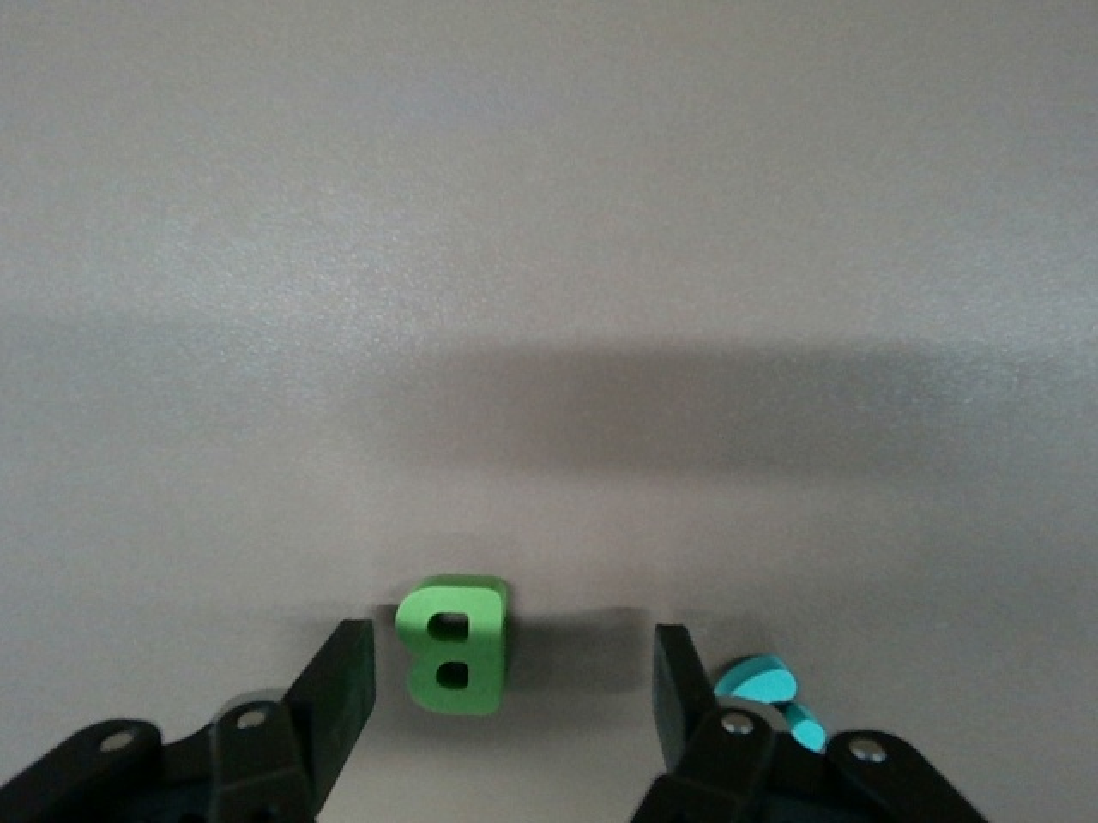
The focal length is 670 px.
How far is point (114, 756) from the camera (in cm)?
10.3
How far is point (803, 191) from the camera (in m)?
0.149
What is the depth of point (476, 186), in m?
0.150
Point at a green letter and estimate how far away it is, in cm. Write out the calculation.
Pixel: (452, 618)
Edge pixels: (452, 576), (452, 712)
Size in the image = 712 - 576 = 136 px
Actual size ≈ 3.2 cm
Depth = focal length · actual size / size in the image = 670 · 3.2 / 136 = 15.8 cm
